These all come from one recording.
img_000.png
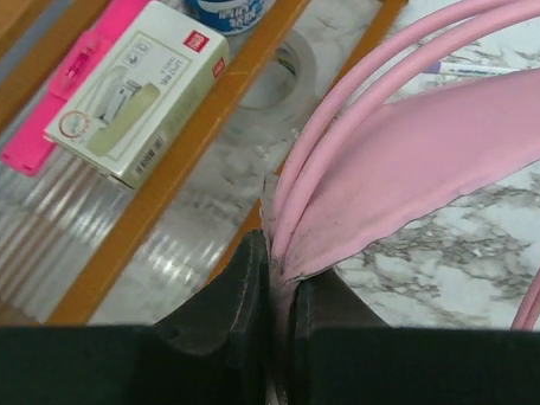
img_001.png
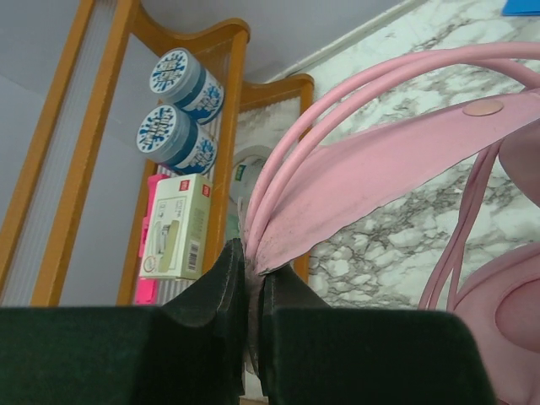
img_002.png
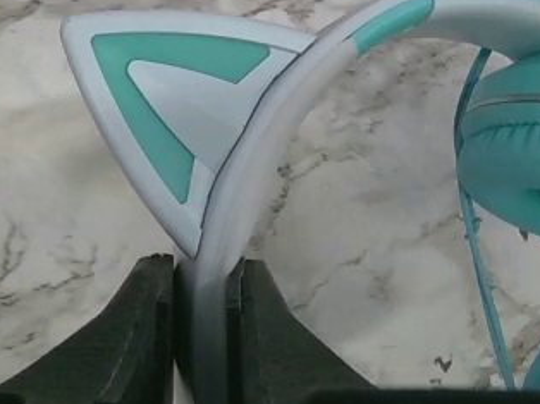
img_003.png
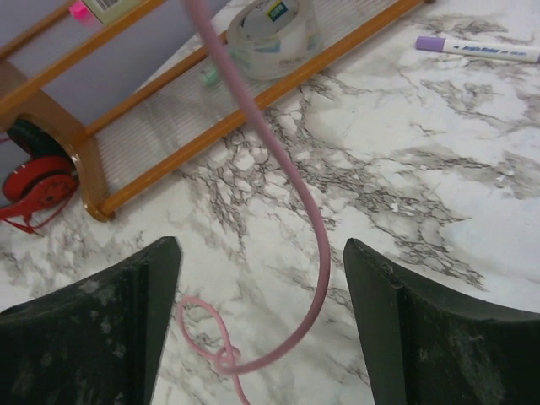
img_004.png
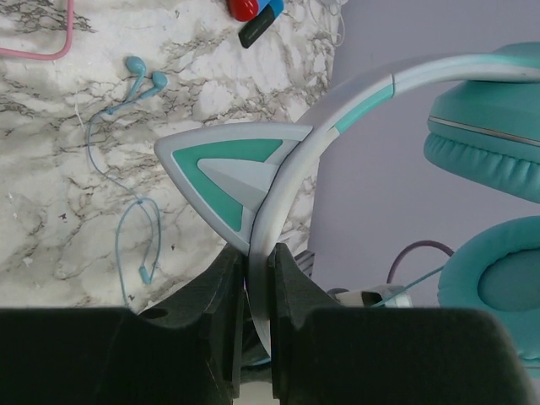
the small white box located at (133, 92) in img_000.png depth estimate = 28.6 cm
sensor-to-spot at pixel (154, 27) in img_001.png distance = 45.1 cm
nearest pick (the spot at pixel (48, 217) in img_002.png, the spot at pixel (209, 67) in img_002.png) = The spot at pixel (209, 67) in img_002.png
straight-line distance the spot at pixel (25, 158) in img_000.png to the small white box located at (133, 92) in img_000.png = 8.6 cm
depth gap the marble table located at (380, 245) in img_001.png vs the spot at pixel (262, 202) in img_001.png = 31.0 cm
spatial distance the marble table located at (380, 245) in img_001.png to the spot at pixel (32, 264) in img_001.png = 37.8 cm
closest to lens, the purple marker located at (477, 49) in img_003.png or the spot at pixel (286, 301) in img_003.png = The spot at pixel (286, 301) in img_003.png
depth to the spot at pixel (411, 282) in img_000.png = 43.5 cm
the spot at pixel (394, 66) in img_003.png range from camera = 37.2 cm
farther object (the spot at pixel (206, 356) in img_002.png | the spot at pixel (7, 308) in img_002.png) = The spot at pixel (7, 308) in img_002.png
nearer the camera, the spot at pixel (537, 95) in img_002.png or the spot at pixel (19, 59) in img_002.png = The spot at pixel (537, 95) in img_002.png
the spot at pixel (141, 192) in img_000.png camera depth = 30.2 cm
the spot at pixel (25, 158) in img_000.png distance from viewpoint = 30.9 cm
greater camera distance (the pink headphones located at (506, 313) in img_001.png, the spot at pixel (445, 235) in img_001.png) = The spot at pixel (445, 235) in img_001.png
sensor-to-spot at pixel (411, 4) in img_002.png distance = 14.8 cm
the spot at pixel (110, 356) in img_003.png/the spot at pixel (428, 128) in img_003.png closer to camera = The spot at pixel (110, 356) in img_003.png
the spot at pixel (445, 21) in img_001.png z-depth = 48.2 cm
